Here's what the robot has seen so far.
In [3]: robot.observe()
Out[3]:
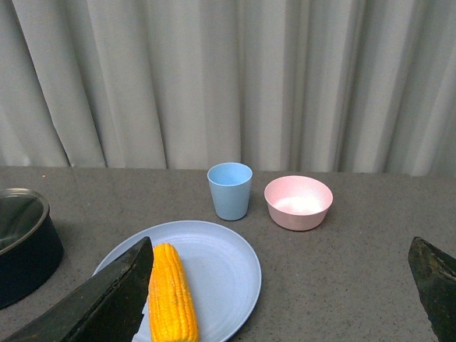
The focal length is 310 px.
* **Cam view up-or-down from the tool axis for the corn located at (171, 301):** down
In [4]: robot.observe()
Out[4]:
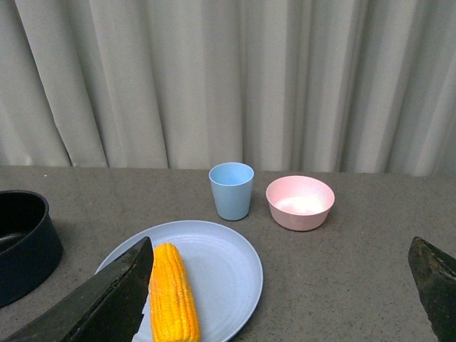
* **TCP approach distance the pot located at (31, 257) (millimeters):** 221
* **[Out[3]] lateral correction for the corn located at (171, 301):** left
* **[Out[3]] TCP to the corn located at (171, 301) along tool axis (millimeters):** 157
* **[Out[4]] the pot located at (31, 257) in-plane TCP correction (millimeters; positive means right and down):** [-299, +229]
